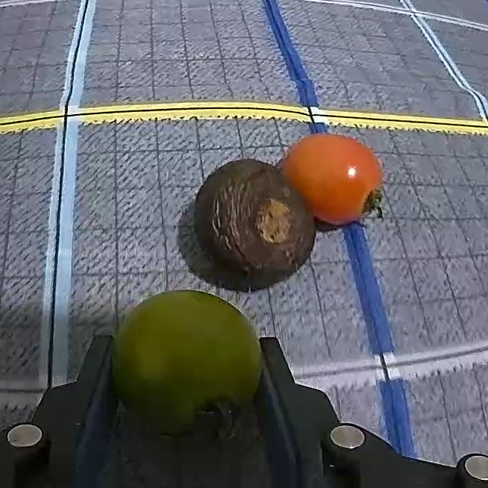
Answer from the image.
**If you number the objects in this photo along a horizontal line so that the tomato located at 336,173 gets a smaller number than the green fruit located at 187,351, do you start counting from the left or right?**
right

**To help someone find the dark brown fruit located at 254,224, should I tell them to look right of the tomato located at 336,173 in the image?**
no

**With +z pointing forward from the camera, does the green fruit located at 187,351 have the lesser z coordinate compared with the tomato located at 336,173?**
yes

